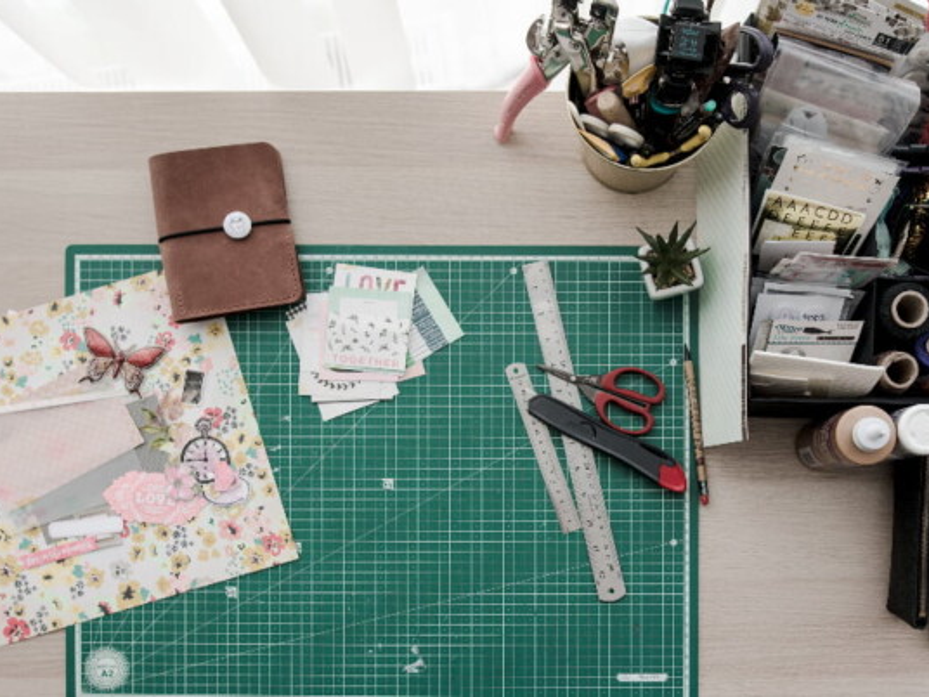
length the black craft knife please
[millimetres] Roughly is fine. Along its longest axis, the black craft knife measures 166 millimeters.
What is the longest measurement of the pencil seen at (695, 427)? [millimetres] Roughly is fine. Based on the photo, the length of the pencil seen at (695, 427) is estimated at 151 millimeters.
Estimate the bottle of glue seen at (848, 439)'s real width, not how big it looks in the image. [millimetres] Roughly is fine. The bottle of glue seen at (848, 439) measures 48 millimeters across.
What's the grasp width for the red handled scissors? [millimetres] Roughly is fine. A gripper closing on the red handled scissors needs an opening of about 55 millimeters.
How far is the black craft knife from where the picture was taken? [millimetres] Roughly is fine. From the lens, the black craft knife is about 1063 millimeters away.
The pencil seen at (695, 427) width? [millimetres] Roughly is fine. Edge to edge, the pencil seen at (695, 427) spans 7 millimeters.
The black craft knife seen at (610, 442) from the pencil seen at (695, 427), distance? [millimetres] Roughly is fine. Measured point to point, the black craft knife seen at (610, 442) and the pencil seen at (695, 427) are 82 millimeters apart.
